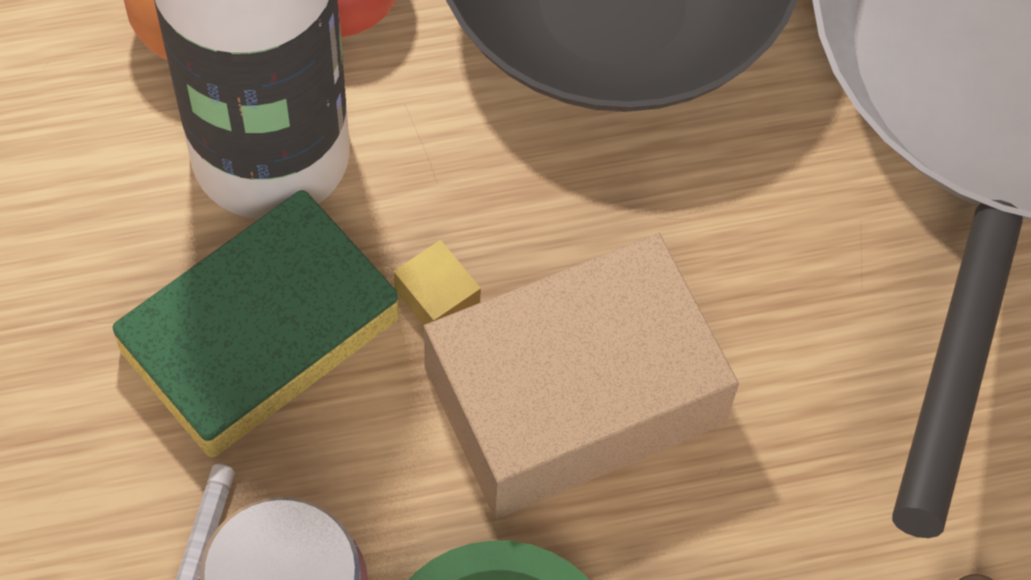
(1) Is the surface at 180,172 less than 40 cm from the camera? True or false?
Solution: False
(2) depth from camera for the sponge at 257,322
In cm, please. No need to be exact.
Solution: Roughly 97 cm from the viewpoint.
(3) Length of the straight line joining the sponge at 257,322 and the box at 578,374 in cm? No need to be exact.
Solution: roughly 15 cm
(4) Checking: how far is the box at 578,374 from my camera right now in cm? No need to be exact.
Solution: Around 94 cm.
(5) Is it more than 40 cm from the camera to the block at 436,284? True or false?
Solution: True
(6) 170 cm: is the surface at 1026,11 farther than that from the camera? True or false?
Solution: False
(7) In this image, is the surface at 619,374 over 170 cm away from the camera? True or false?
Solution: False
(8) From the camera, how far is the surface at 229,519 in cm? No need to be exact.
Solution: The depth is 85 cm.
